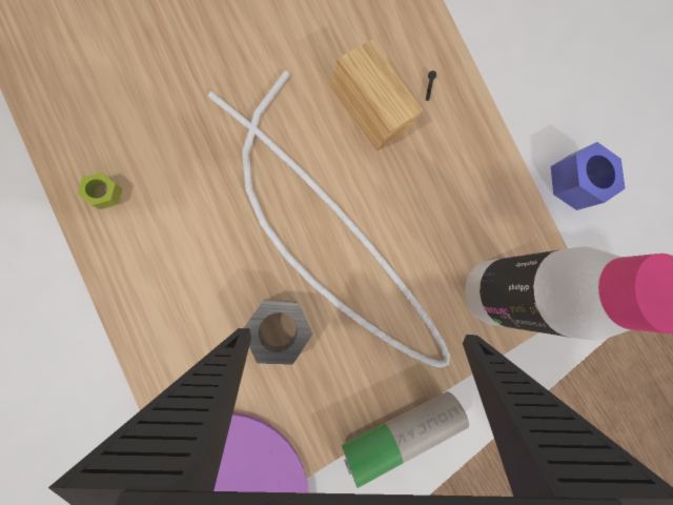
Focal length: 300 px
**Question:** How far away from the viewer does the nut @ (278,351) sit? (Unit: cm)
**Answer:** Its depth is about 15.8 centimeters.

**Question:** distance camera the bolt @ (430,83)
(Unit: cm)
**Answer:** Somewhere near 21.0 centimeters.

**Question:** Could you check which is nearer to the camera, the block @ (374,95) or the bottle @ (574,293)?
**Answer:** Pretty sure it's the bottle.

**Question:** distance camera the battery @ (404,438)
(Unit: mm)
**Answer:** Around 161 millimeters.

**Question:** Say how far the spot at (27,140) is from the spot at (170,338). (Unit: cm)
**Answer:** Close to 13.2 centimeters.

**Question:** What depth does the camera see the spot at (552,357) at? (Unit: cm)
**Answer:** That's 20.8 centimeters.

